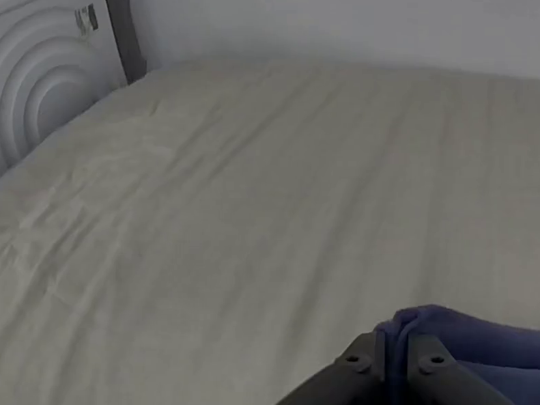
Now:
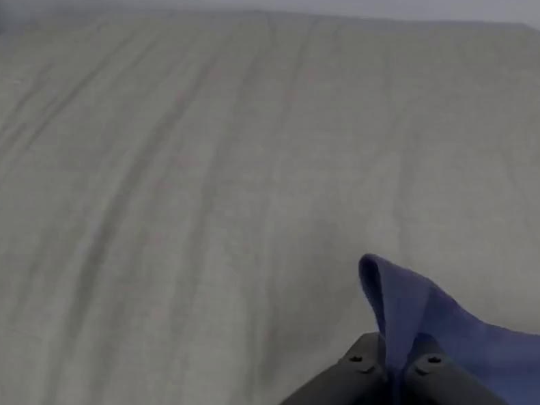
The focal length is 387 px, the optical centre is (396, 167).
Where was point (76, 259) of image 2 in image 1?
[281, 307]
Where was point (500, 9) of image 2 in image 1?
out of view
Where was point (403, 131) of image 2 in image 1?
out of view
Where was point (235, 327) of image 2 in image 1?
hidden
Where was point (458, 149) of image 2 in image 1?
out of view
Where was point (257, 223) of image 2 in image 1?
[486, 283]
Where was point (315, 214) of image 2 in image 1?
out of view
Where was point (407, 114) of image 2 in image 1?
out of view
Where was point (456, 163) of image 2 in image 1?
out of view
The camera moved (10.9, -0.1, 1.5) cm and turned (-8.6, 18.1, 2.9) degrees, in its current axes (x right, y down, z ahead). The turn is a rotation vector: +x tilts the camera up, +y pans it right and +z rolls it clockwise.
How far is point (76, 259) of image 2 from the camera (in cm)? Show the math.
In image 1: (281, 307)
Lens distortion: too large to triangulate
Depth ≈ 28.5 cm
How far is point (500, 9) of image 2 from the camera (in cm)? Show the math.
In image 1: out of view, so can't triangulate
Depth ≈ 90.7 cm
